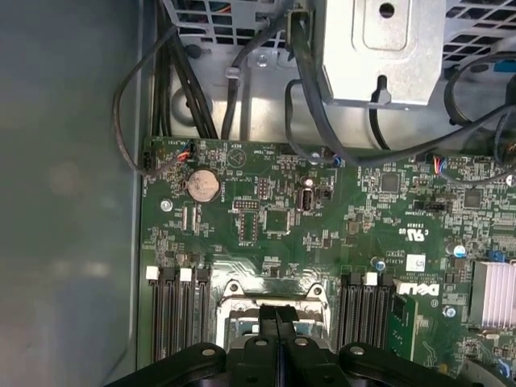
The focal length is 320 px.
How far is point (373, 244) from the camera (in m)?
0.217
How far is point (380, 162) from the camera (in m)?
0.204
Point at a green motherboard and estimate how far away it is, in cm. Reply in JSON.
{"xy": [250, 225], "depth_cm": 21.4}
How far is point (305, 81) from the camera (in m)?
0.138
